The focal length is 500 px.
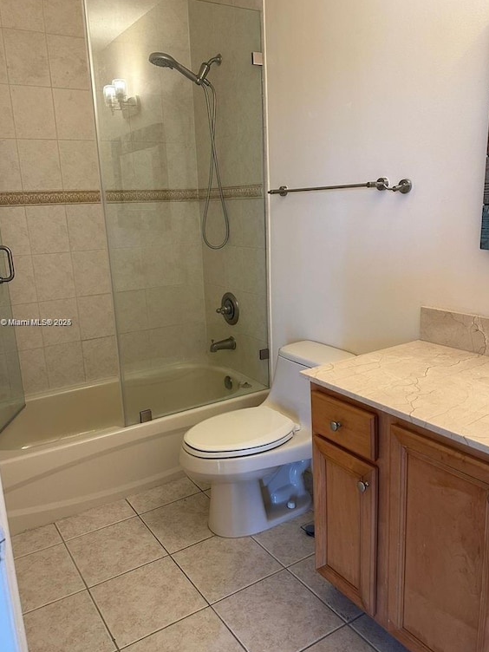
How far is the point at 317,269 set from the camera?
2.29 metres

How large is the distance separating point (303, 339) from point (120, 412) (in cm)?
119

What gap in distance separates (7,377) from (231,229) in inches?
55.3

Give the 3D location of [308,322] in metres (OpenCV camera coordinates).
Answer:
(0.30, -0.02, 2.41)

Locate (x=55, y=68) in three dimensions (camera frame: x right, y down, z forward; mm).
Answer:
(-995, -1356, 2629)

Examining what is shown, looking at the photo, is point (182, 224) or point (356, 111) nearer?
point (356, 111)

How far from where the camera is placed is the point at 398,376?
4.83 ft

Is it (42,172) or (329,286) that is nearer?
(329,286)

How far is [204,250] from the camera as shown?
2688 mm

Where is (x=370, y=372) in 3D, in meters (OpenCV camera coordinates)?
(0.38, 0.14, 1.52)

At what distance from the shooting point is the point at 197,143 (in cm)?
254

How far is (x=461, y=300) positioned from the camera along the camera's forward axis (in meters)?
1.67

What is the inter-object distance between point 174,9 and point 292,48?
0.58 meters

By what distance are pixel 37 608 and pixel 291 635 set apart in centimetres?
89

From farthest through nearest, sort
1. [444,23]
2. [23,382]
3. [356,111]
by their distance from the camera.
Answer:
[23,382]
[356,111]
[444,23]

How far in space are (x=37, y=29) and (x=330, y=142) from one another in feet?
5.49

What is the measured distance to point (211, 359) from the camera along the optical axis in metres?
2.81

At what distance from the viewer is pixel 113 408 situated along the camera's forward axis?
2937 mm

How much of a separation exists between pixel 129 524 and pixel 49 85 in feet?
7.37

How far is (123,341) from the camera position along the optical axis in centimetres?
245

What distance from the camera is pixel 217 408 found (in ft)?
8.79

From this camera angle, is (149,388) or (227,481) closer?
(227,481)

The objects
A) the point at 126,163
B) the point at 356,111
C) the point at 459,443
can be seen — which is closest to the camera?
the point at 459,443
